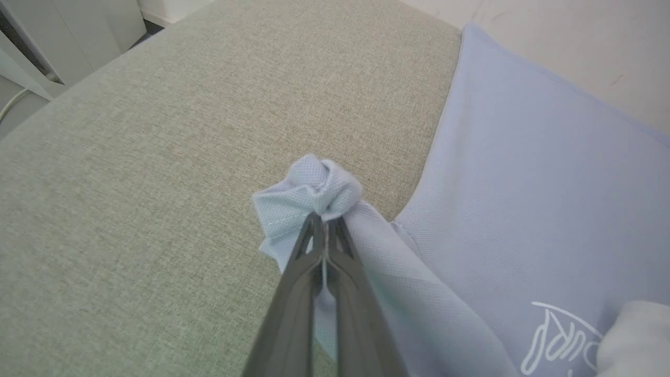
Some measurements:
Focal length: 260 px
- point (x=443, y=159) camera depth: 6.6 in
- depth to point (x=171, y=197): 5.3 in
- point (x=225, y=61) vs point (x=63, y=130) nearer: Point (x=63, y=130)
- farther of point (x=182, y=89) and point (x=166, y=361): Point (x=182, y=89)
